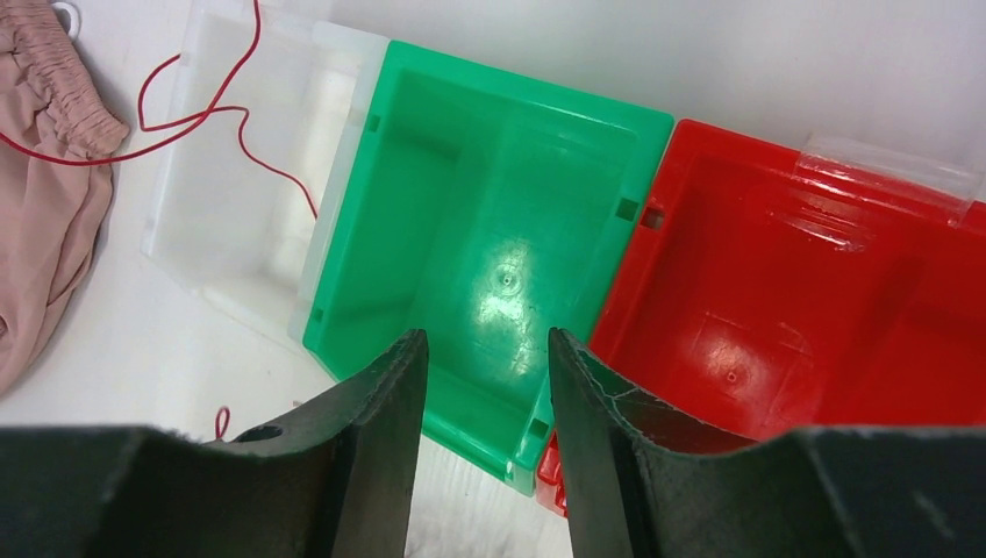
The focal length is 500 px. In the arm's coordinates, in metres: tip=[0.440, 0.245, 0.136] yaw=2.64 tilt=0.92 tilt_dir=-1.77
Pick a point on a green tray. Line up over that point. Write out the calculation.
Green tray: at (505, 167)
Going straight down, the gripper lands at: (572, 307)
Offset right in the picture ≈ -0.036 m
Offset up in the picture ≈ 0.075 m
Picture right, in the arm's axes = (cos(yaw), sin(yaw)) = (cos(2.64), sin(2.64)) = (-0.877, 0.481)
Picture up, in the arm's axes = (-sin(yaw), cos(yaw)) = (-0.481, -0.877)
Move = offset right × picture right + offset up × picture up = -0.036 × (-0.877, 0.481) + 0.075 × (-0.481, -0.877) = (-0.005, -0.083) m
Goal = tip + move = (0.440, 0.245) + (-0.005, -0.083) = (0.435, 0.162) m
Distance to move = √((-0.005)² + (-0.083)²) = 0.083 m
Lined up to begin with (within 0.02 m)? 0.083 ≥ 0.02, so no
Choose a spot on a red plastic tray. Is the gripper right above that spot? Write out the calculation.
Red plastic tray: at (792, 316)
Going straight down, the gripper lands at: (572, 307)
Offset right in the picture ≈ 0.102 m
Offset up in the picture ≈ -0.002 m
Picture right, in the arm's axes = (cos(yaw), sin(yaw)) = (cos(2.64), sin(2.64)) = (-0.877, 0.481)
Picture up, in the arm's axes = (-sin(yaw), cos(yaw)) = (-0.481, -0.877)
Move = offset right × picture right + offset up × picture up = 0.102 × (-0.877, 0.481) + (-0.002) × (-0.481, -0.877) = (-0.088, 0.051) m
Goal = tip + move = (0.440, 0.245) + (-0.088, 0.051) = (0.352, 0.296) m
Distance to move = √((-0.088)² + 0.051²) = 0.102 m
Lined up (within 0.02 m)? 0.102 ≥ 0.02, so no
